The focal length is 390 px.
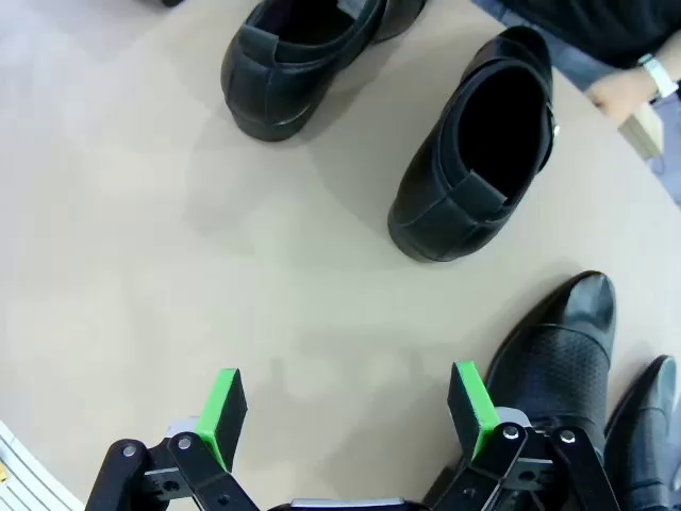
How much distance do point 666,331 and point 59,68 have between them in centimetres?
67.7

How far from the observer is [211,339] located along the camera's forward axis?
0.250m

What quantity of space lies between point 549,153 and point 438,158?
3.84 inches

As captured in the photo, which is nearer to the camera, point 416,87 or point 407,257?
point 407,257

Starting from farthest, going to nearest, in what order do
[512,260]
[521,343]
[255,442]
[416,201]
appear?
[512,260] → [521,343] → [255,442] → [416,201]

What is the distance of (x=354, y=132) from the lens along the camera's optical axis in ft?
0.946

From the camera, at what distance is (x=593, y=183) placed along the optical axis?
32.0 centimetres

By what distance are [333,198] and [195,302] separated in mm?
123

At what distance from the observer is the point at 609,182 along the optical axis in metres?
0.325

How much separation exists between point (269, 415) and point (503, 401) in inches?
6.40

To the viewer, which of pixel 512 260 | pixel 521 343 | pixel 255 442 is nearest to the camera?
pixel 255 442

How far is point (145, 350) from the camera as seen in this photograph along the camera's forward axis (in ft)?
0.793

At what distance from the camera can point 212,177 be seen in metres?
0.267

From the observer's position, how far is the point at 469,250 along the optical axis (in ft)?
0.765

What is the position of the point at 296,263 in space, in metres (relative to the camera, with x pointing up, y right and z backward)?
(-0.001, -0.030, -0.267)

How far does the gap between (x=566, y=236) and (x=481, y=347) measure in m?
0.132

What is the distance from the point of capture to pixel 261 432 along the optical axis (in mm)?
245

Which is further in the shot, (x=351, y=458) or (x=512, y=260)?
(x=512, y=260)

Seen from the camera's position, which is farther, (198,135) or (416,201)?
(198,135)

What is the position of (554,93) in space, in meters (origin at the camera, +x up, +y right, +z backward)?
(0.174, 0.222, -0.330)

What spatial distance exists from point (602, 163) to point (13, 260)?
55.3 cm

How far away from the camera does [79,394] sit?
0.228 metres

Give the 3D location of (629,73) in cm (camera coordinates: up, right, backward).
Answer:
(24.8, 38.3, -36.3)
